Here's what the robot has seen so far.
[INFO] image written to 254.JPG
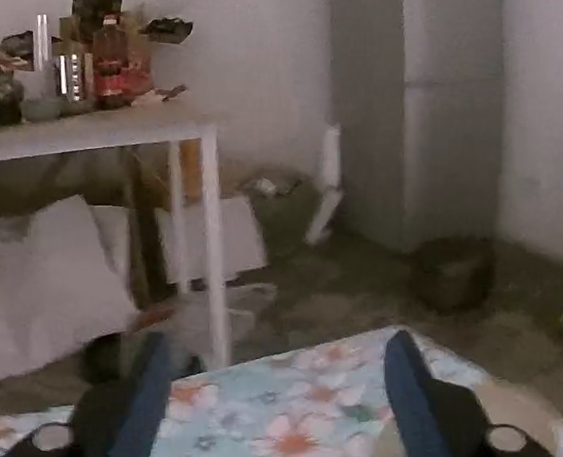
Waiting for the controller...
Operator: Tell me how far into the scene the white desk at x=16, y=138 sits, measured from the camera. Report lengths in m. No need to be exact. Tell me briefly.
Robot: The white desk at x=16, y=138 has a depth from the camera of 0.8 m.
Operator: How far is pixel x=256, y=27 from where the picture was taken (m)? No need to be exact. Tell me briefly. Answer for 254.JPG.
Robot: Measured from the camera, pixel x=256, y=27 is 2.1 m away.
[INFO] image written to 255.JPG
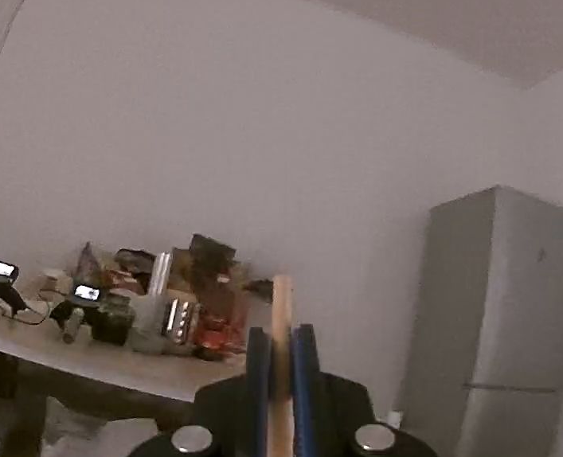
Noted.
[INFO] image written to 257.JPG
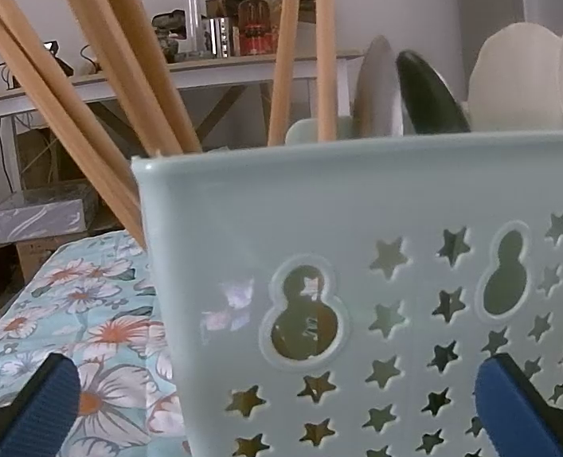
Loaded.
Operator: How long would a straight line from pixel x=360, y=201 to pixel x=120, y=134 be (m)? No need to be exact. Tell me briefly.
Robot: Going straight from pixel x=360, y=201 to pixel x=120, y=134 covers 2.0 m.
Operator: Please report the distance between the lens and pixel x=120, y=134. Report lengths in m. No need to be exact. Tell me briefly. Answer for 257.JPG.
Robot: The estimated depth of pixel x=120, y=134 from the camera is 2.0 m.
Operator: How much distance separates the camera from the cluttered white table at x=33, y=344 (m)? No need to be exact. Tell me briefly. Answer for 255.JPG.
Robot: Measured from the camera, the cluttered white table at x=33, y=344 is 1.0 m away.
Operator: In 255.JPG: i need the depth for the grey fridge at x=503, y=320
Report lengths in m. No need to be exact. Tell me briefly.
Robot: In camera coordinates, the grey fridge at x=503, y=320 has a depth of 1.9 m.
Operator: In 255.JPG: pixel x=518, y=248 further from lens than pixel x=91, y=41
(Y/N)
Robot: N
